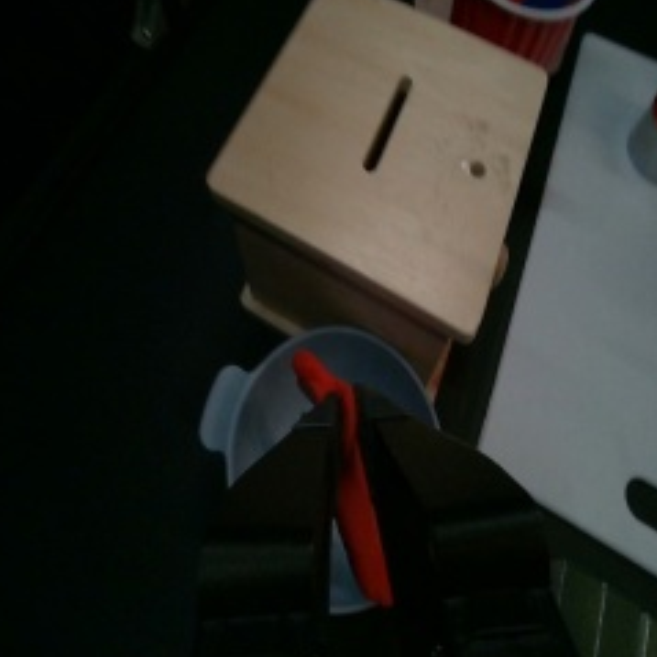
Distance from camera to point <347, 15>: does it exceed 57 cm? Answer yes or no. No
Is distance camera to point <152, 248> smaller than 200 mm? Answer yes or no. No
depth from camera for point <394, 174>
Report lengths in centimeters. About 22.8 cm
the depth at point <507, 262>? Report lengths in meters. About 0.328 m
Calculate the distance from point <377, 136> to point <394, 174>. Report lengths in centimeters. About 2.5 cm
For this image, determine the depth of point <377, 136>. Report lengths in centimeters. About 24.1 cm
